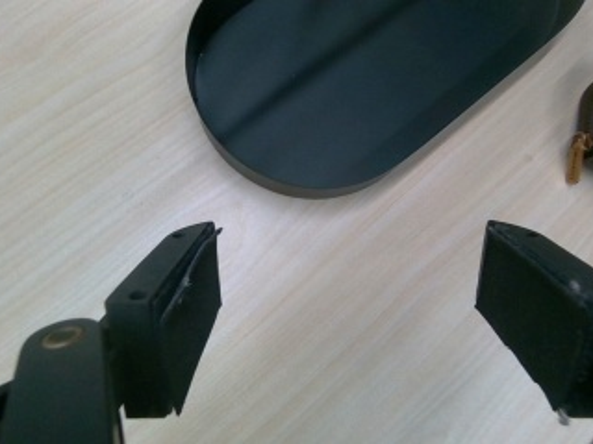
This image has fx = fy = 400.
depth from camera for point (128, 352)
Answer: 6.9 centimetres
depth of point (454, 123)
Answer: 26.7 centimetres
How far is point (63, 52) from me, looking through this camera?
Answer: 25.4 centimetres
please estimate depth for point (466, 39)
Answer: 27.7 centimetres
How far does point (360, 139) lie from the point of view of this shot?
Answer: 25.9 centimetres
